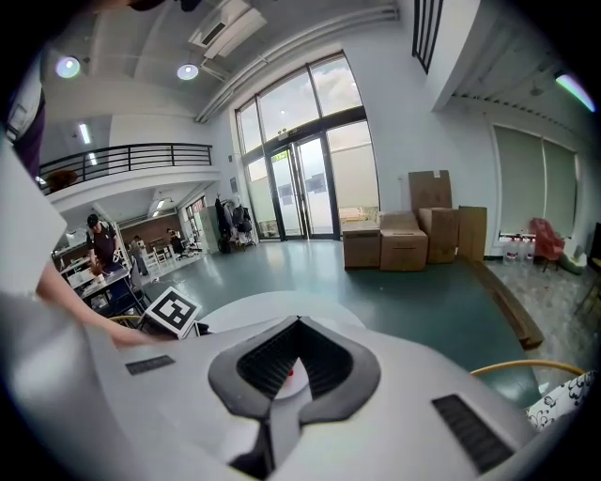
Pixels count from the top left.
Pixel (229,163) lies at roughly 3.46 m from the camera.
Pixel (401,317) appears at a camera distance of 0.92 m.
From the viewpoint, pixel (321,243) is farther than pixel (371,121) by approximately 1.20 m.
